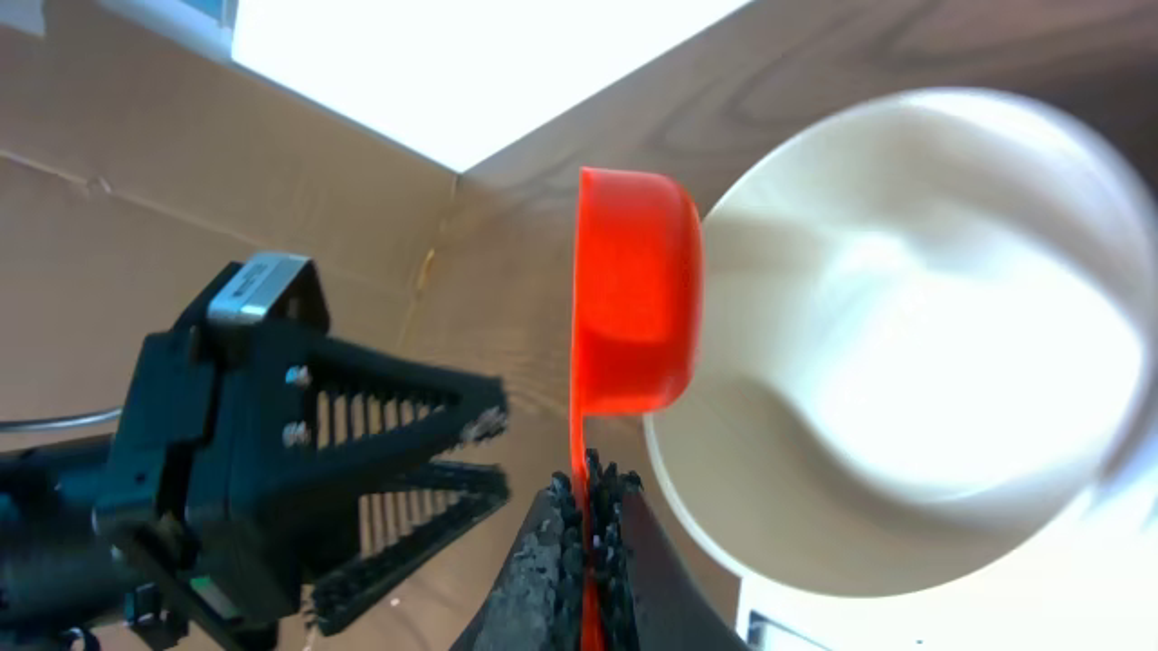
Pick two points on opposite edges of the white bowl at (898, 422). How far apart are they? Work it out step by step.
Real size ≈ 15.2 cm
Opposite edges: (842, 598), (988, 90)
Size in pixels = sqrt((988 - 842)^2 + (598 - 90)^2) = 529 px
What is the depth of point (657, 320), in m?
0.096
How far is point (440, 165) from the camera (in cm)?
92.7
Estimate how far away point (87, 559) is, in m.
0.151
